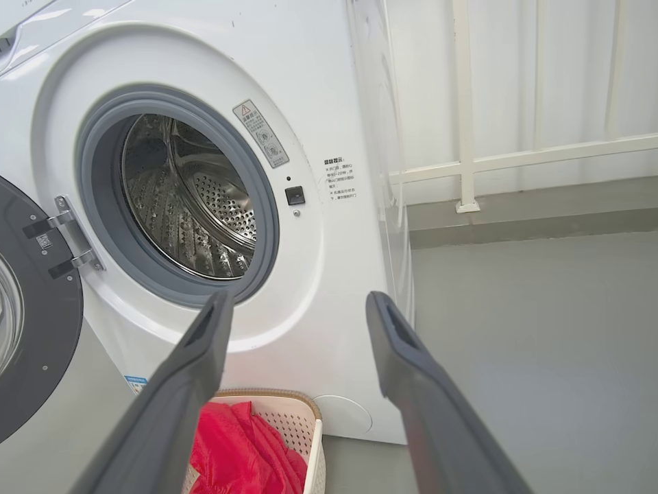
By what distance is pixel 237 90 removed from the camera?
34.7cm

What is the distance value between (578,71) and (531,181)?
0.309 metres

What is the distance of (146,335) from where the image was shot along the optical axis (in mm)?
551

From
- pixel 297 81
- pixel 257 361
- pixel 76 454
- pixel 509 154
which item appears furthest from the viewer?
pixel 509 154

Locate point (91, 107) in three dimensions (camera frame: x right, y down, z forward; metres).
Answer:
(-0.300, -0.178, 0.386)

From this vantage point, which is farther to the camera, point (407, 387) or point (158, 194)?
point (158, 194)

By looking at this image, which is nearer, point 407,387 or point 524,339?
point 407,387

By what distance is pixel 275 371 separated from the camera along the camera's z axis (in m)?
0.503

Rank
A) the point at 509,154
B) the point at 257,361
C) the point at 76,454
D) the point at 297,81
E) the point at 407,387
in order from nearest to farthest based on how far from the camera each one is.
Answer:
the point at 407,387 → the point at 297,81 → the point at 257,361 → the point at 76,454 → the point at 509,154

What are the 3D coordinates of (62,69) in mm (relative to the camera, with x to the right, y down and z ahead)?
(-323, -217, 362)

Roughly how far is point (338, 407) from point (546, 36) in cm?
102.8

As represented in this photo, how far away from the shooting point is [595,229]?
1.011m

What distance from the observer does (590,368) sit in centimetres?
59.6

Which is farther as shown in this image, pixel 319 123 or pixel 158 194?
pixel 158 194

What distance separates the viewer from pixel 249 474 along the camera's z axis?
0.417m

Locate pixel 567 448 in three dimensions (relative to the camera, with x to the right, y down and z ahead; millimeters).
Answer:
(324, 275, 482)

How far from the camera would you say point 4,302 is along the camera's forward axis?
396mm

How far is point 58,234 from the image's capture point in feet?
1.516

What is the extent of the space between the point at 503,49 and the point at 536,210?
0.449m

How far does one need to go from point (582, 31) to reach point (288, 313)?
1029 millimetres

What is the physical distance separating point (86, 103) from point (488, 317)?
0.828 meters

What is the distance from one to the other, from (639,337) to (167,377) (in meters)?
0.825

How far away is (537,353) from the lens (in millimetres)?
654
